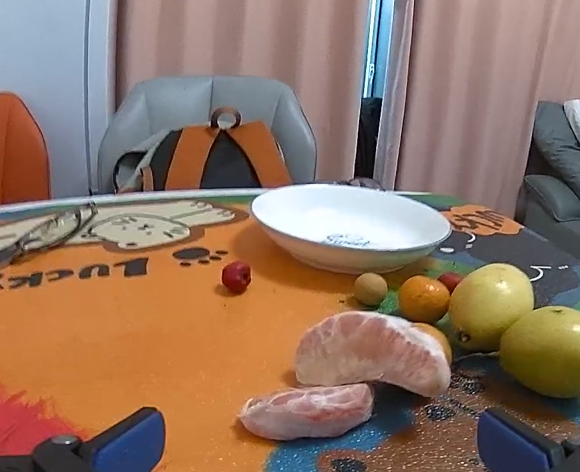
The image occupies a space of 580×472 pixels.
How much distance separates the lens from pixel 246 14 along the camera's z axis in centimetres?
156.5

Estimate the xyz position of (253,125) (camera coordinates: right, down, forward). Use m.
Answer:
(-0.078, -0.233, 0.978)

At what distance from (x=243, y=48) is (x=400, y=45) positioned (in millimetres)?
591

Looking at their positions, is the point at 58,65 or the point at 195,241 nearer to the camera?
the point at 195,241

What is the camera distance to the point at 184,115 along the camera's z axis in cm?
102.4

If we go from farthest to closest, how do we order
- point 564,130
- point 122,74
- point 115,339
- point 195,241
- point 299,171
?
point 564,130
point 122,74
point 299,171
point 195,241
point 115,339

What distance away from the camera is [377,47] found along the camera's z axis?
1.76 m

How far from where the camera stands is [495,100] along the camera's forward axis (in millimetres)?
1903

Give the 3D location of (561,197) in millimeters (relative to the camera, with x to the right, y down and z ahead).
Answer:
(1230, -211, 1922)

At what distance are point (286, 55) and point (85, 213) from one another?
128.9 cm

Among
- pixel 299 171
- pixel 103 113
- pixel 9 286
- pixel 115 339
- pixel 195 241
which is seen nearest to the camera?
pixel 115 339

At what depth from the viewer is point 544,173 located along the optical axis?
2095 mm

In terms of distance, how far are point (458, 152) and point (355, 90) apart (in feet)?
1.84

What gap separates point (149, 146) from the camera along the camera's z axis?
0.95 meters

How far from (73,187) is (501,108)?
1.74m

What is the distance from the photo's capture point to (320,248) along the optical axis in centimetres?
39.8

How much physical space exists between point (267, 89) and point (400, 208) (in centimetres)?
62.3

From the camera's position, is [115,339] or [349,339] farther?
[115,339]

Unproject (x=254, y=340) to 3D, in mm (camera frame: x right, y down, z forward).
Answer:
(-25, 71, 322)

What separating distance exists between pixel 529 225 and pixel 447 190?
48.5cm

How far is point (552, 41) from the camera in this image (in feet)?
6.25

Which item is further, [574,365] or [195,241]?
[195,241]

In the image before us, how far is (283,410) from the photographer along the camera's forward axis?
225 mm
